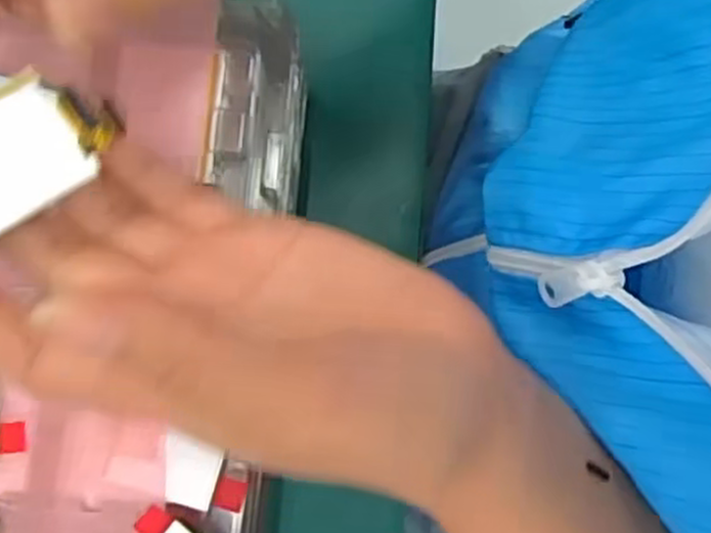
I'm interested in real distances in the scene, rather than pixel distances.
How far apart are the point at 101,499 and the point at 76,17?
0.478ft

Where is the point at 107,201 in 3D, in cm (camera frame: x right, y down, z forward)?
(-7.0, -1.9, 22.3)

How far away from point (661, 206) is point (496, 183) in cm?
7.1

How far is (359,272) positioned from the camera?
217 millimetres

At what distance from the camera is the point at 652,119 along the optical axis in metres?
0.23

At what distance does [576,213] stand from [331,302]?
0.08 metres

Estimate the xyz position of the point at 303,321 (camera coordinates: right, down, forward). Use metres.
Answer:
(-0.013, 0.014, 0.206)

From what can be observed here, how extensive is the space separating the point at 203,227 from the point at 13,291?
5.1cm

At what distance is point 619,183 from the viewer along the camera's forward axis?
0.23 m

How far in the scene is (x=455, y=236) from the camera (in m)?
0.41

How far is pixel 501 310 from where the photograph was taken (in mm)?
272

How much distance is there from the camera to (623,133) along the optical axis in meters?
0.24

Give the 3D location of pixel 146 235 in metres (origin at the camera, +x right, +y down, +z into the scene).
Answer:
(-0.058, -0.009, 0.220)

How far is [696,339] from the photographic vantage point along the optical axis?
19.8 centimetres

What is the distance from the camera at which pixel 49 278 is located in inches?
8.20

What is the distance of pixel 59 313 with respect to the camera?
8.00 inches

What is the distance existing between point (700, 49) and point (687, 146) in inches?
1.32

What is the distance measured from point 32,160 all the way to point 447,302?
0.11 metres
